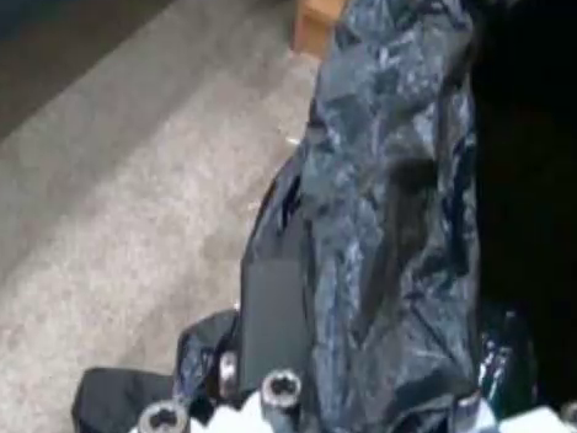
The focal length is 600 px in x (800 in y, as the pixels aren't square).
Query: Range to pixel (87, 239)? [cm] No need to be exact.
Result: I'd estimate 71 cm.
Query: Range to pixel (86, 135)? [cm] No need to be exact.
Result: I'd estimate 82 cm.
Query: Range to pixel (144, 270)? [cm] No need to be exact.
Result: I'd estimate 69 cm.
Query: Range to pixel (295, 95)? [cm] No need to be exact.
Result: I'd estimate 95 cm.
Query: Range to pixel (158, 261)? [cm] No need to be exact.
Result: I'd estimate 70 cm.
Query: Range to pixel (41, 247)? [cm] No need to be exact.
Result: I'd estimate 69 cm.
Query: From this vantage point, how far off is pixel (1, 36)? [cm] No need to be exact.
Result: I'd estimate 59 cm.
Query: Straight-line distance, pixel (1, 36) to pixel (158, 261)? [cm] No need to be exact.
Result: The distance is about 24 cm.
